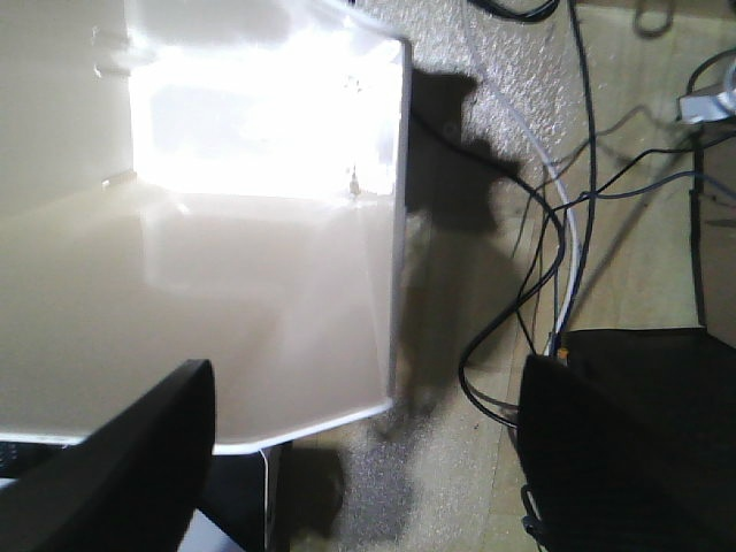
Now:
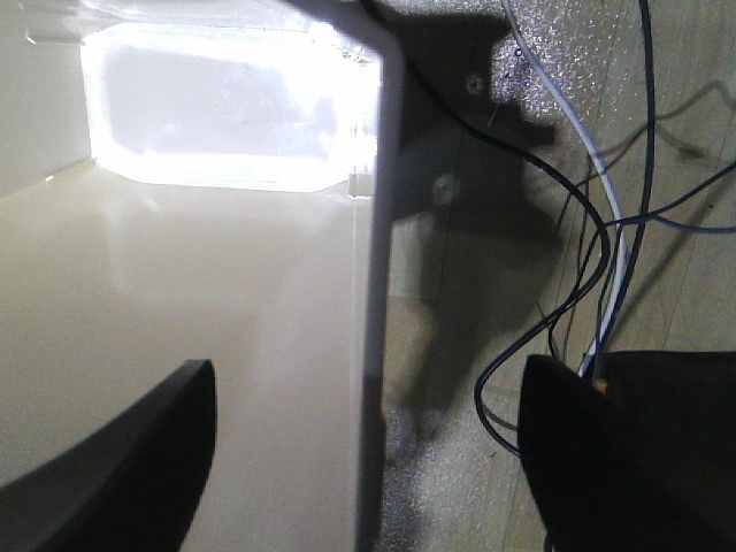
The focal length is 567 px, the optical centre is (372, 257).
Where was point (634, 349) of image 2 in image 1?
[591, 327]
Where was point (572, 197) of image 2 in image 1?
[532, 199]
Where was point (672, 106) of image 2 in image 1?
[608, 124]
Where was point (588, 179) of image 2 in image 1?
[544, 184]
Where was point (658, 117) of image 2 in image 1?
[597, 133]
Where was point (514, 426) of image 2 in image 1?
[493, 399]
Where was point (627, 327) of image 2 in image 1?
[584, 309]
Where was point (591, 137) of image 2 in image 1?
[545, 150]
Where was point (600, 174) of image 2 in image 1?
[554, 179]
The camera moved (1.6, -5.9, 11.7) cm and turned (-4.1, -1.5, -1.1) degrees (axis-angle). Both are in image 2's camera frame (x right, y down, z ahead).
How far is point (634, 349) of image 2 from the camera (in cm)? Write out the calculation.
In image 1: (591, 327)
Lens distortion: small
Corrected for the turn = (591, 327) rotated by (4.1, 1.5, 1.1) degrees = (606, 291)
Shift in y = 291 - 349 = -58 px
Pixels from centre = 291 - 257 = 34 px
Depth = (focal length × move down - pixels from centre × move ahead) / shift = (567 × (-5.9) - 34 × 11.7) / (-58) = (-3345.3 - 397.8) / (-58) = -3743.1 / (-58) = 64.5 cm
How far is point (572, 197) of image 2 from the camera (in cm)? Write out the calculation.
In image 1: (532, 199)
Lens distortion: small
Corrected for the turn = (532, 199) rotated by (4.1, 1.5, 1.1) degrees = (551, 160)
Shift in y = 160 - 197 = -37 px
Pixels from centre = 160 - 257 = -97 px
Depth = (focal length × move down - pixels from centre × move ahead) / shift = (567 × (-5.9) - (-97) × 11.7) / (-37) = (-3345.3 - (-1134.9)) / (-37) = -2210.4 / (-37) = 59.7 cm
